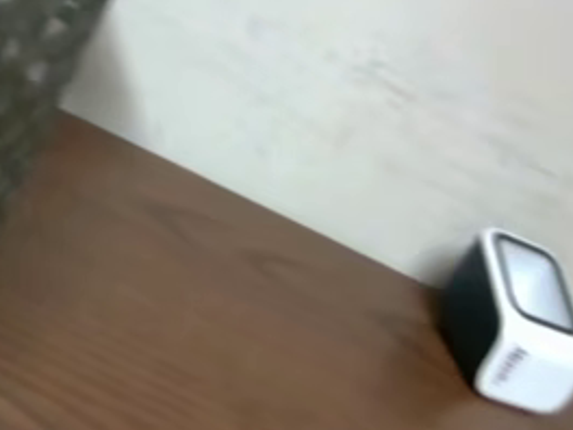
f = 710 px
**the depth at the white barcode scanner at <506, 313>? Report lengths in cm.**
It's 50.4 cm away.

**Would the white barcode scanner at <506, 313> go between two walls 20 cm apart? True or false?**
true

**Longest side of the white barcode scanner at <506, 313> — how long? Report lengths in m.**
Roughly 0.139 m.

